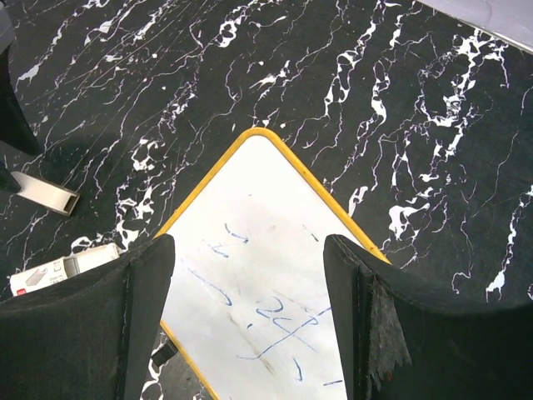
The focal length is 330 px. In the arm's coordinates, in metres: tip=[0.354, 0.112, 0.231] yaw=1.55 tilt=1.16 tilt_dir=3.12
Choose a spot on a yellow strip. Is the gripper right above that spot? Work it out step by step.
Yellow strip: at (263, 132)
Where the gripper would land: (255, 263)
Offset right in the picture ≈ 0.008 m
Offset up in the picture ≈ 0.091 m
Picture right, in the arm's axes = (cos(yaw), sin(yaw)) = (cos(1.55), sin(1.55)) = (0.021, 1.000)
Picture up, in the arm's axes = (-sin(yaw), cos(yaw)) = (-1.000, 0.021)
Move = offset right × picture right + offset up × picture up = 0.008 × (0.021, 1.000) + 0.091 × (-1.000, 0.021) = (-0.091, 0.010) m
Goal = tip + move = (0.354, 0.112) + (-0.091, 0.010) = (0.263, 0.122) m
Distance to move = √((-0.091)² + 0.010²) = 0.092 m
Lined up (within 0.02 m)? 0.092 ≥ 0.02, so no
